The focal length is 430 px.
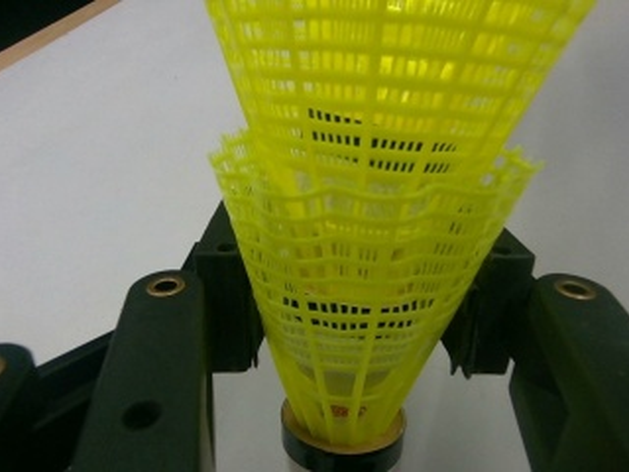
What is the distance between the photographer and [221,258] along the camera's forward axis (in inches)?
3.28

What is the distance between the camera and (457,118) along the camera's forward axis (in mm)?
56

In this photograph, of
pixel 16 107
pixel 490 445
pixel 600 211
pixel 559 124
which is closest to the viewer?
pixel 490 445

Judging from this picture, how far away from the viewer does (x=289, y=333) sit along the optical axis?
7.7 centimetres

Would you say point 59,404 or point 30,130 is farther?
point 30,130

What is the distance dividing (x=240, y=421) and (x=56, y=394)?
0.252 ft

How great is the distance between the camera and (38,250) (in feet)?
0.65

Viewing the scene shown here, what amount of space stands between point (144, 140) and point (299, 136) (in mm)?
221

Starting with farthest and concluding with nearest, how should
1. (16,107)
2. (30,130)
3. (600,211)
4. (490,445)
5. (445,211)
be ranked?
(16,107), (30,130), (600,211), (490,445), (445,211)

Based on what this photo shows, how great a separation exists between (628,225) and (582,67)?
5.32 inches

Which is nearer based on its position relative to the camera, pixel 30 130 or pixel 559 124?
pixel 559 124

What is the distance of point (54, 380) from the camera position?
0.07 m

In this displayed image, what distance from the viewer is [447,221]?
64 millimetres

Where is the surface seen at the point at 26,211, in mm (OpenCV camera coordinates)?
(-148, -13, 217)

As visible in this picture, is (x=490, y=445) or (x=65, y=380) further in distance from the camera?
(x=490, y=445)

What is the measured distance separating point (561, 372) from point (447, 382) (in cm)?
7.4

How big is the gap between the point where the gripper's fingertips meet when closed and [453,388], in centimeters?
6.1

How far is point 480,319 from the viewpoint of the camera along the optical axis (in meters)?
0.09

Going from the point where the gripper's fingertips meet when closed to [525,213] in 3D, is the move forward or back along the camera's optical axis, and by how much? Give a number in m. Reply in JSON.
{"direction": "forward", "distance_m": 0.070}

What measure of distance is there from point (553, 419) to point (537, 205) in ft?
0.42

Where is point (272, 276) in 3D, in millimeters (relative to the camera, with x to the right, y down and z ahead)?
(-7, 7, 72)

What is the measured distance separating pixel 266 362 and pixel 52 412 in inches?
3.29

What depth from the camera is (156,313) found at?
70 millimetres

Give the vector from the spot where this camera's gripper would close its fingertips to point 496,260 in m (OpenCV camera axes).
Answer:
(0.025, 0.003, -0.030)

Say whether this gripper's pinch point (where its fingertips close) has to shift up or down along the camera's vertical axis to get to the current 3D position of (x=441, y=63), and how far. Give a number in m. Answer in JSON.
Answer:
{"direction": "up", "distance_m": 0.023}

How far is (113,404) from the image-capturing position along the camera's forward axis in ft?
0.17

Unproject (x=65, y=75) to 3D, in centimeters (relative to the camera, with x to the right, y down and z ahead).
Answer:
(-19.4, -12.5, 33.0)
